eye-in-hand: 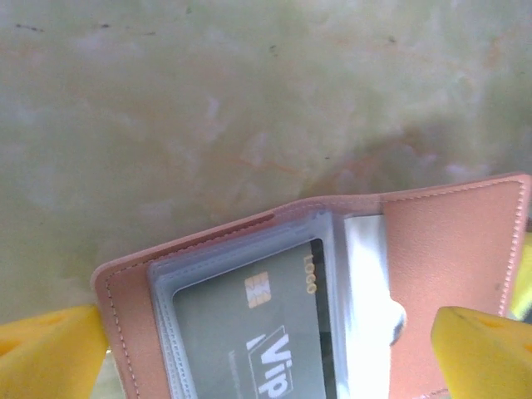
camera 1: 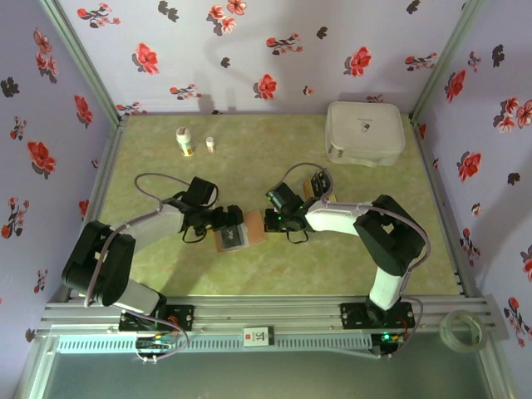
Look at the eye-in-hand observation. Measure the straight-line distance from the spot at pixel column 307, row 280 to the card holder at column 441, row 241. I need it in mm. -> Close to 54 mm.
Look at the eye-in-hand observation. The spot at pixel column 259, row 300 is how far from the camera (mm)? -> It's 112 mm away.
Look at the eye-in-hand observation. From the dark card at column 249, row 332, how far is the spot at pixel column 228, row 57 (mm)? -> roughly 92 mm
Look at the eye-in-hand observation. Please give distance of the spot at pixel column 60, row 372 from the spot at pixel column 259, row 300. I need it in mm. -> About 59 mm, straight-line.
